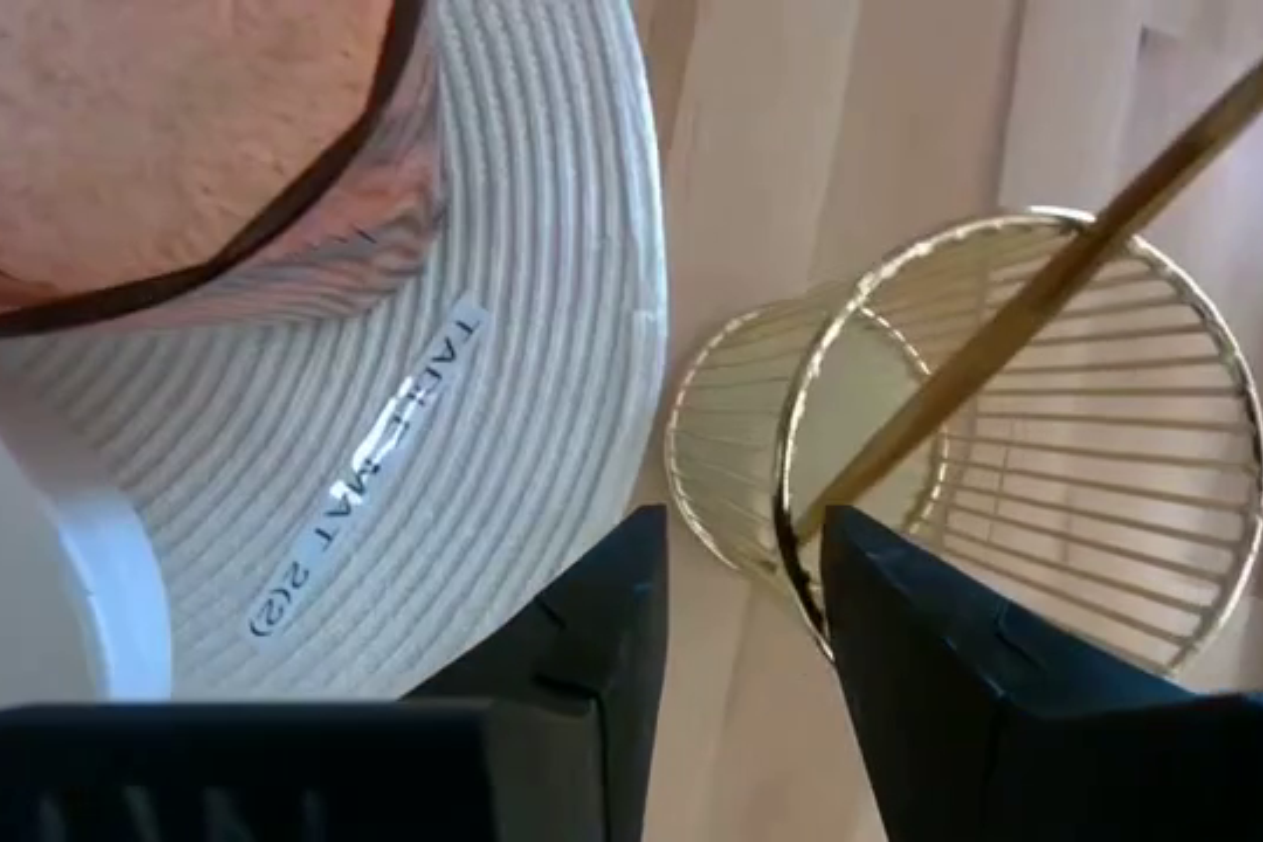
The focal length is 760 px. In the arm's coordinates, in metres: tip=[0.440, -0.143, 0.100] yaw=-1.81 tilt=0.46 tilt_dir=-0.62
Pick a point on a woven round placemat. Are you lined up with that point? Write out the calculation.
Woven round placemat: at (223, 412)
Where the gripper would land: (662, 514)
Gap right in the image: about -0.109 m
Gap up in the image: about 0.025 m
Image right, in the arm's axes = (cos(yaw), sin(yaw)) = (cos(-1.81), sin(-1.81)) = (-0.237, -0.972)
Image up, in the arm's axes = (-sin(yaw), cos(yaw)) = (0.972, -0.237)
Move = gap right * image right + gap up * image up = -0.109 * (-0.237, -0.972) + 0.025 * (0.972, -0.237) = (0.050, 0.100) m
New position = tip + move = (0.440, -0.143) + (0.050, 0.100) = (0.490, -0.043) m
Distance to move = sqrt(0.050^2 + 0.100^2) = 0.112 m
Lined up (within 0.02 m)? 0.112 >= 0.02, so no
